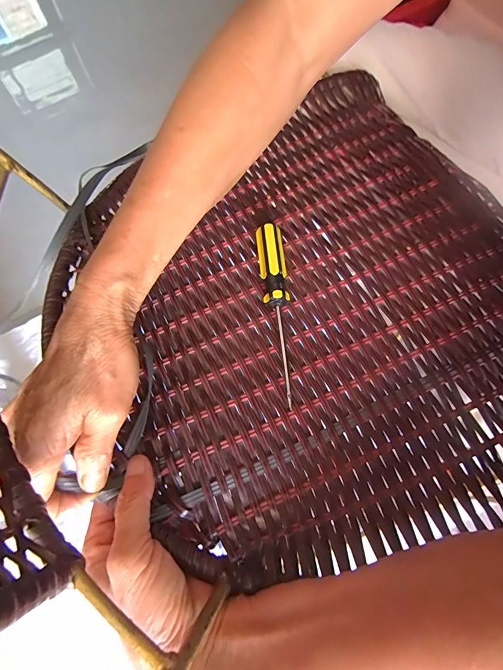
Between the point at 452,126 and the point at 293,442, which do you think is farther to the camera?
the point at 452,126

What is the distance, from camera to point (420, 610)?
0.486 ft

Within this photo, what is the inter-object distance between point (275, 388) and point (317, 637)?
0.431 ft

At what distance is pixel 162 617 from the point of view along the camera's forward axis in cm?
15.9

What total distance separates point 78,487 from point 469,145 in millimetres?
491

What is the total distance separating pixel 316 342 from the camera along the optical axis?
0.253 meters

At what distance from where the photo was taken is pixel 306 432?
0.743ft

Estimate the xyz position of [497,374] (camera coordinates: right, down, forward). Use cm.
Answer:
(16.8, 2.7, 23.4)

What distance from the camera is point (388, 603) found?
15.5cm

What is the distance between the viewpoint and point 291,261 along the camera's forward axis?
0.924 ft

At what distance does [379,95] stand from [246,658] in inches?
19.48

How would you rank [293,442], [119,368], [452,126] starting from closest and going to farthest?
[119,368]
[293,442]
[452,126]

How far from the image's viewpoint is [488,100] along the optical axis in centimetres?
36.5

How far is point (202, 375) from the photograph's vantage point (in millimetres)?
245

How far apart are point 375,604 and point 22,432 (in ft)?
0.613

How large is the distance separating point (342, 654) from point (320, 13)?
329 millimetres

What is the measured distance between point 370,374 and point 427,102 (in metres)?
0.342

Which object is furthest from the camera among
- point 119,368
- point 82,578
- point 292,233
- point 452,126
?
point 452,126

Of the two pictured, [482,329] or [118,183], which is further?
[118,183]

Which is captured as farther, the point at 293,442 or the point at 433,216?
the point at 433,216

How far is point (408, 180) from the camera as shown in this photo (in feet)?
1.009

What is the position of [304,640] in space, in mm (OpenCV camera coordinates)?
(24, 139, 155)

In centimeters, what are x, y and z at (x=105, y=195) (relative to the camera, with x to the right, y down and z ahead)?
(-12.7, -12.2, 29.8)
